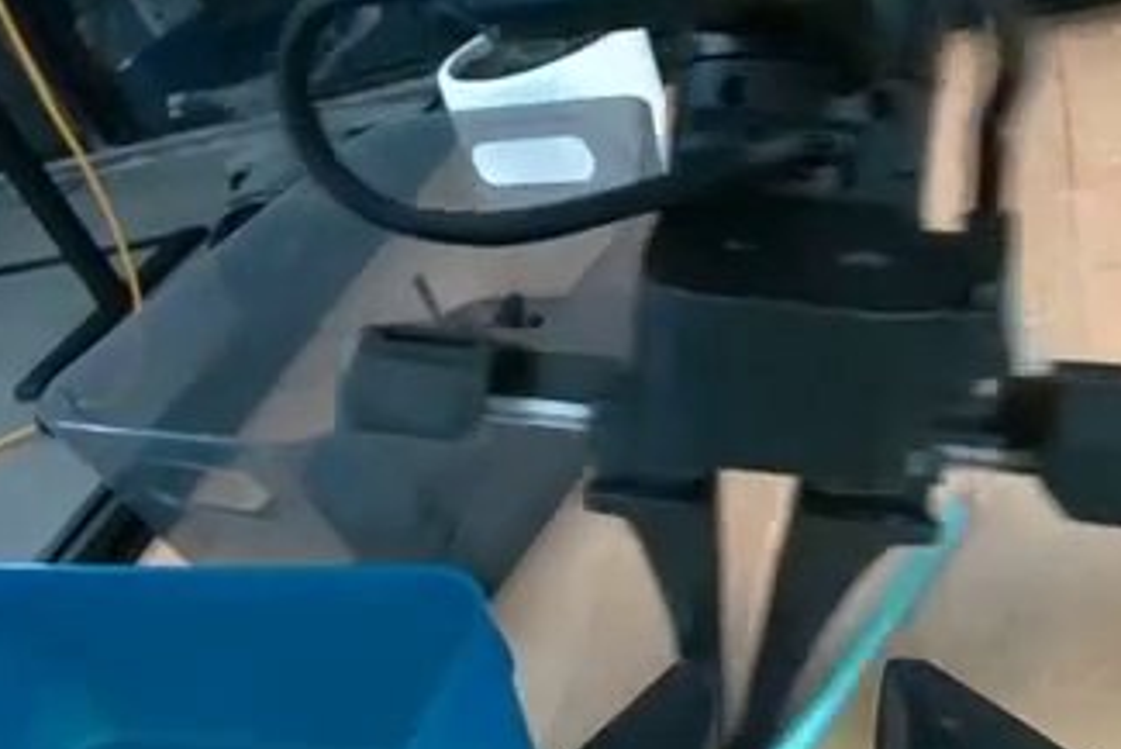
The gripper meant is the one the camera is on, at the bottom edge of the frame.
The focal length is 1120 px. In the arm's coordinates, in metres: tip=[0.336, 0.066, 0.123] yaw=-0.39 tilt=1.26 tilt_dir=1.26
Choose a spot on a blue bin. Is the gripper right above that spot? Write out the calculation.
Blue bin: at (384, 664)
Spot straight below the gripper: below the picture
Gap right in the picture ~ -0.114 m
Gap up in the picture ~ 0.121 m
Picture right, in the arm's axes = (cos(yaw), sin(yaw)) = (cos(-0.39), sin(-0.39)) = (0.925, -0.380)
Picture up, in the arm's axes = (-sin(yaw), cos(yaw)) = (0.380, 0.925)
Move = gap right * picture right + gap up * picture up = -0.114 * (0.925, -0.380) + 0.121 * (0.380, 0.925) = (-0.059, 0.155) m
Target = tip + move = (0.336, 0.066) + (-0.059, 0.155) = (0.277, 0.221) m
Distance to move = sqrt((-0.059)**2 + 0.155**2) = 0.166 m
Lined up (within 0.02 m)? 0.166 >= 0.02, so no
